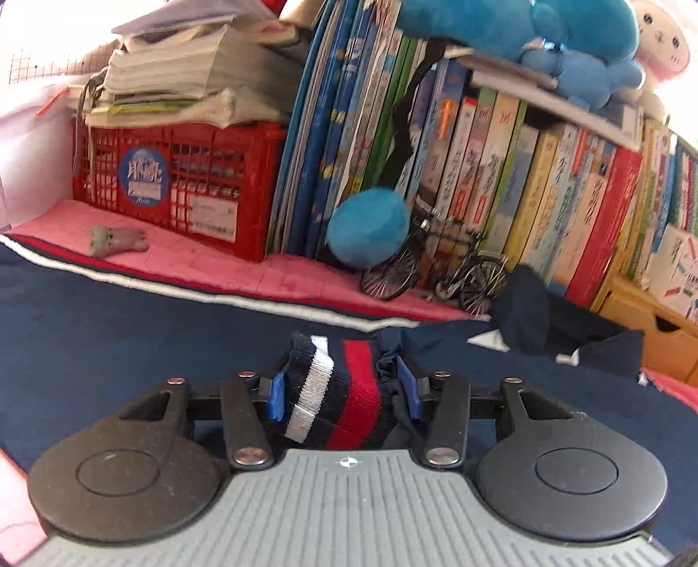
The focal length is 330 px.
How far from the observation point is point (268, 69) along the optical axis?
25.8cm

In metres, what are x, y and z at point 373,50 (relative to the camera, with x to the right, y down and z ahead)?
(0.022, -0.203, 0.231)

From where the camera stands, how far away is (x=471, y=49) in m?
0.234

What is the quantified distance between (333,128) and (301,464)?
0.273 m

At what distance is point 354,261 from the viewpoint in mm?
278

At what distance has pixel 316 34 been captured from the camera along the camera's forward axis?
22.4 centimetres

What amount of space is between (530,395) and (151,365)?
0.190 meters

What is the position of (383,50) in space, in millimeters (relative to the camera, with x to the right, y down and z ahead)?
(31, -205, 233)

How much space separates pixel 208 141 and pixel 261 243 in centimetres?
11.8

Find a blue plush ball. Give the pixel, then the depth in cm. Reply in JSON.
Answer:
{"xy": [369, 227], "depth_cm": 26.1}

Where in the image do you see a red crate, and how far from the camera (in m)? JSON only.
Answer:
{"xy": [175, 183], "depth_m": 0.311}

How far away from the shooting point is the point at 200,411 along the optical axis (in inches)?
3.45

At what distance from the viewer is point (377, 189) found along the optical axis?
272mm

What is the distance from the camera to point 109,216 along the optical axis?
32.4cm

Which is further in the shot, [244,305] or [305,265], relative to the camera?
[305,265]

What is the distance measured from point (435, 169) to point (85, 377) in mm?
327

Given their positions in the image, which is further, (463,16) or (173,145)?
(173,145)

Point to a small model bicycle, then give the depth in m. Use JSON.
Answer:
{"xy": [482, 284], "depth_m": 0.303}

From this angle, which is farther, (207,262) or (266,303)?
(207,262)

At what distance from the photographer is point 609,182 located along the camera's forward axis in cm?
24.4
